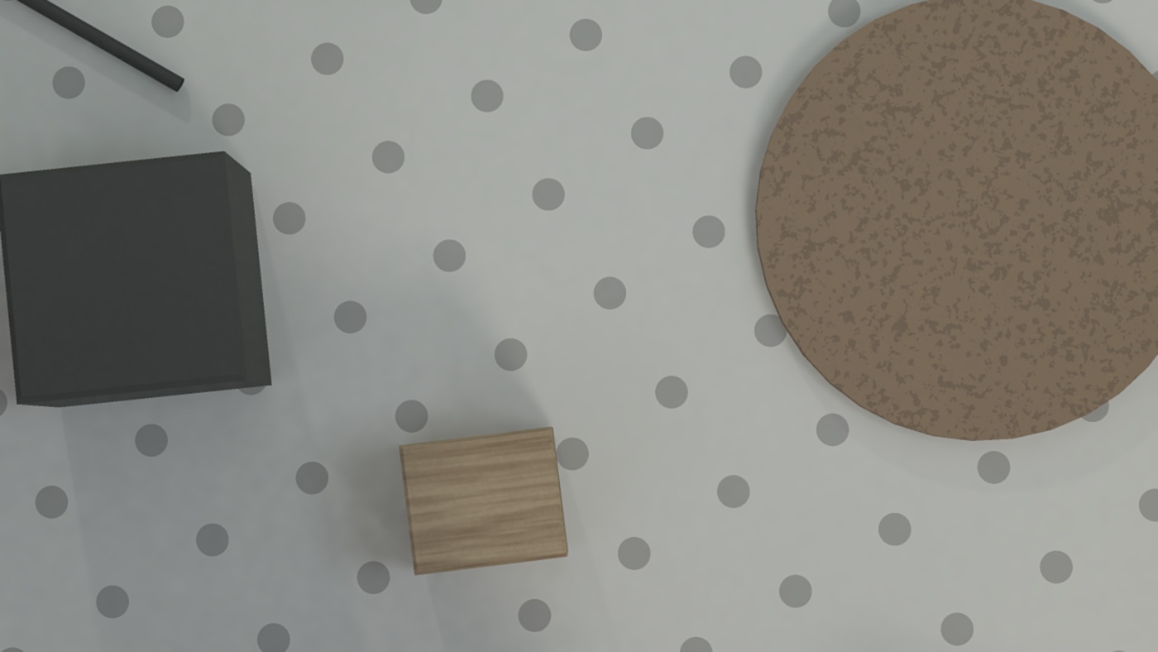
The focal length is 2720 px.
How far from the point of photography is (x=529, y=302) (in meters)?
0.529

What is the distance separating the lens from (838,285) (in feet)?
1.722

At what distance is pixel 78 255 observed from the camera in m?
0.488

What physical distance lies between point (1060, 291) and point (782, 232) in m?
0.055

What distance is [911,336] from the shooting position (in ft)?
1.721

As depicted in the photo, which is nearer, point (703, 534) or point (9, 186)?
point (9, 186)

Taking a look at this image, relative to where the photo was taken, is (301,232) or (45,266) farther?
(301,232)

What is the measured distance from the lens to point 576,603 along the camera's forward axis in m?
0.526

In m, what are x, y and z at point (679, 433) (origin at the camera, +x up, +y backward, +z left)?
(-0.021, -0.528, -0.020)

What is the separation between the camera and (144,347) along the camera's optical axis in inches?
19.17

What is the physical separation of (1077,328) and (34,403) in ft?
0.650

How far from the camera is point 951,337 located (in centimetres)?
52.4

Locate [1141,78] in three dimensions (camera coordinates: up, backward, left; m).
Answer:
(0.048, -0.527, -0.109)

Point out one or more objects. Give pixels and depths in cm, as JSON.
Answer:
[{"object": "coaster", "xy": [968, 218], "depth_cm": 52.5}]

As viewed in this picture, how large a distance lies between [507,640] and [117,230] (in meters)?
0.111

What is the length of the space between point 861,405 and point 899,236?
33mm

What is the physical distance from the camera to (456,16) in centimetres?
53.1
